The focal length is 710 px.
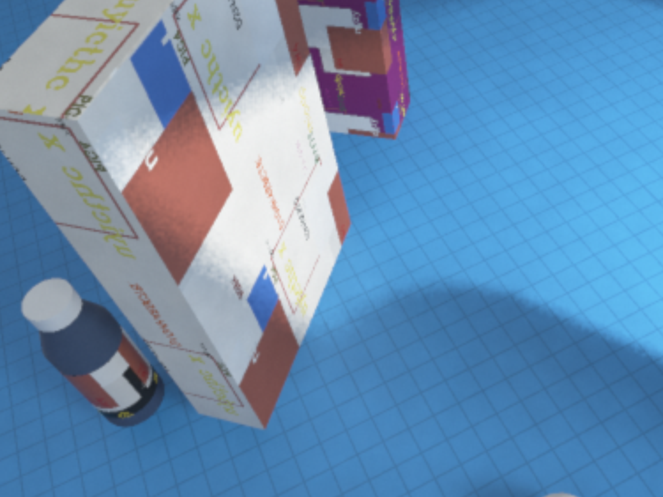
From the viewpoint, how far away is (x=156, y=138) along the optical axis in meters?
0.334

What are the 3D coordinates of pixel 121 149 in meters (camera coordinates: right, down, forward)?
(-0.089, -0.042, 0.312)

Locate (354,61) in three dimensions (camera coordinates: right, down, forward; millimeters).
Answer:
(20, -162, 609)

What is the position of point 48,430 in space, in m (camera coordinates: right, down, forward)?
(-0.204, 0.132, 0.550)

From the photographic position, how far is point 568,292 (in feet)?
1.768

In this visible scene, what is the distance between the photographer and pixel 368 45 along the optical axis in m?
0.590

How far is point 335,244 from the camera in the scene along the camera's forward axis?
1.931 ft

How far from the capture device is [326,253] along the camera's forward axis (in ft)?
1.877

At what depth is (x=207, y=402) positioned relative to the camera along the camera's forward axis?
508 mm

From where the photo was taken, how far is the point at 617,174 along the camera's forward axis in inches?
23.63

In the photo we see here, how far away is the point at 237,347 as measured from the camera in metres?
0.452

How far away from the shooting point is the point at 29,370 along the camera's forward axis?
58.6 centimetres
